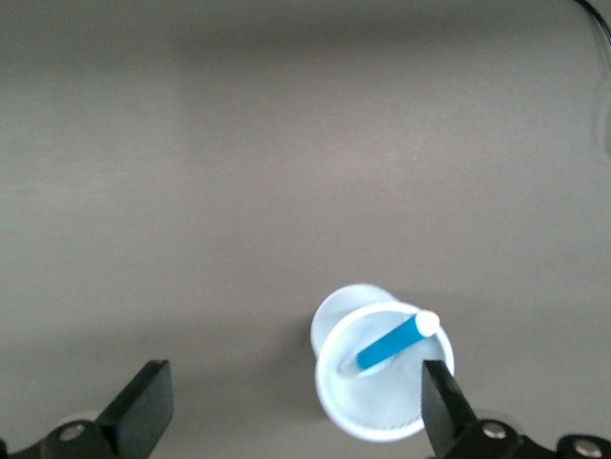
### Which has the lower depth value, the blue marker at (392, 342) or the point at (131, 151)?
the blue marker at (392, 342)

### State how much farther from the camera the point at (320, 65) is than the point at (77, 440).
about 0.253 m

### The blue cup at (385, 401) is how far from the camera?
about 0.310 m

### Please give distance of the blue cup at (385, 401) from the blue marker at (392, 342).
about 0.054 m

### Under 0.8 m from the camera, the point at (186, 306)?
yes

